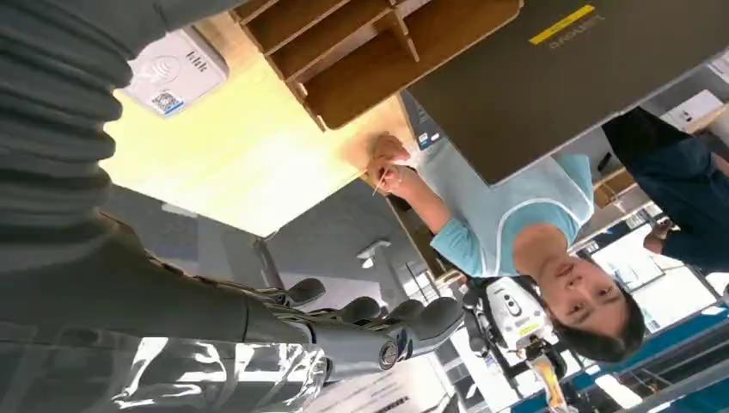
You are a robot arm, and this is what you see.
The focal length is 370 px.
### Estimate the distance that separates the sensor at [175, 70] and pixel [481, 294]. (in centimeters) Digits only.
218.5

### What's the depth to the sensor at [175, 70]? (in centimeters) Digits only.
33.0

### distance from camera to pixel [508, 266]? (in centimeters) Digits only.
95.1

### which one is more distant pixel [585, 17] or pixel [481, 294]
pixel [481, 294]

### Let me know the depth of pixel [579, 345]. (in centimeters) Digits only.
78.5

